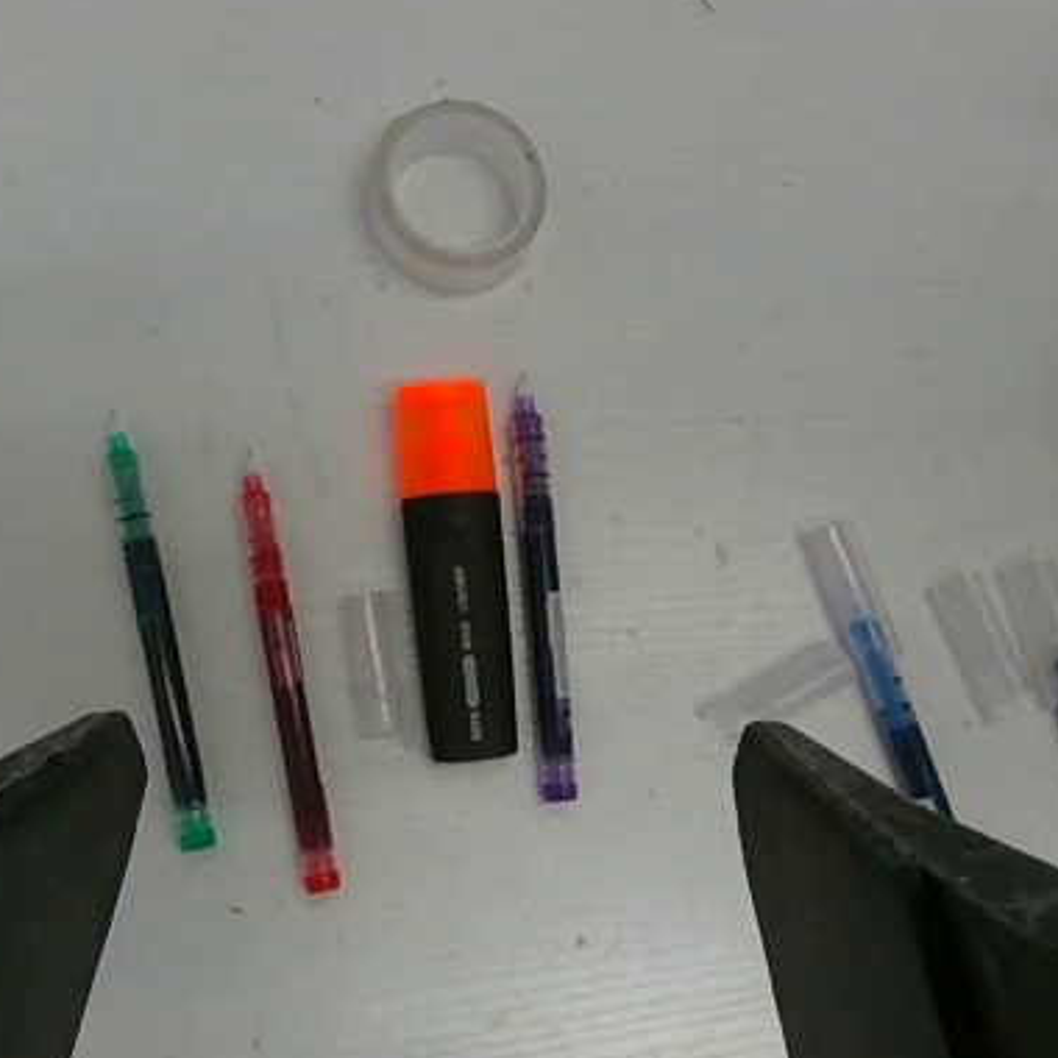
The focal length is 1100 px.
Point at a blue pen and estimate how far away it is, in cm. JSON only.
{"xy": [842, 574], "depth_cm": 32.3}
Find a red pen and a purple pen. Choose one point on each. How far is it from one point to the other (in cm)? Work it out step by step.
Red pen: pixel (260, 519), depth ≈ 30.0 cm
Purple pen: pixel (558, 778), depth ≈ 30.2 cm
Offset in the image plane ≈ 10.8 cm
Depth offset = 30.2 - 30.0 = 0.2 cm
Distance = √(offset in the image plane² + depth offset²) = √(10.8² + 0.2²) = 10.8 cm
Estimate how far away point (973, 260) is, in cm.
34.2
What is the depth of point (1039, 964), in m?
0.070
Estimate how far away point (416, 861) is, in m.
0.302
